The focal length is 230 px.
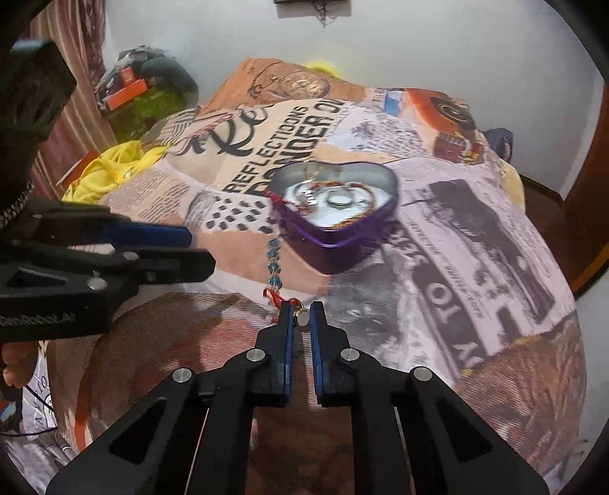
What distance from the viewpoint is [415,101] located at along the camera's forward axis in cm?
49.5

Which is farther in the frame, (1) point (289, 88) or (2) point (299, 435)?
(1) point (289, 88)

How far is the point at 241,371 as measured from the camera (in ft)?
0.223

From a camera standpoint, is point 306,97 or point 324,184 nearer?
point 324,184

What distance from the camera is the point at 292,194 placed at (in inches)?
6.95

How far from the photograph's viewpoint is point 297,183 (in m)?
0.189

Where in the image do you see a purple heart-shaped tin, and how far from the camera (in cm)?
[343, 244], 13.3 cm

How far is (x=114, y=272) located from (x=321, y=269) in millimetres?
116

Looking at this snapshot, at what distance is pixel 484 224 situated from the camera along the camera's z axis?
16.3 cm

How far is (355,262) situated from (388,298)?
32mm

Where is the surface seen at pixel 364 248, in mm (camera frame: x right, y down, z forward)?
(43, -2, 146)

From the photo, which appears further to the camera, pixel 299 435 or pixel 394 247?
pixel 394 247

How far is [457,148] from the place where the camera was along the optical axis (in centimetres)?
30.1

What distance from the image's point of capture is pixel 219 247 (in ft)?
0.576

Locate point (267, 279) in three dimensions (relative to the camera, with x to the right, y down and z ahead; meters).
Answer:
(-0.020, 0.018, 0.154)

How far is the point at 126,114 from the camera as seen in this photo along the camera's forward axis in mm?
1048

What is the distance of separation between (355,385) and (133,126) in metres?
1.796

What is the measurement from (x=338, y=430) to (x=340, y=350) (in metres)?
0.049
